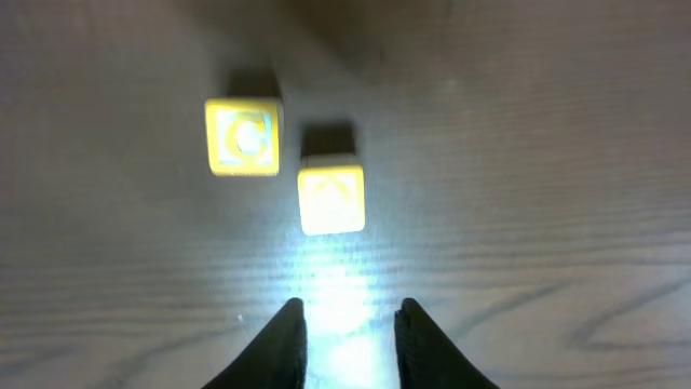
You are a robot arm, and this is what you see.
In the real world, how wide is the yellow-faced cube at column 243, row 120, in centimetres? 3.0cm or so.
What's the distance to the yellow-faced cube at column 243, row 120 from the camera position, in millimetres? The camera is 147mm from the yellow-faced cube at column 243, row 120.
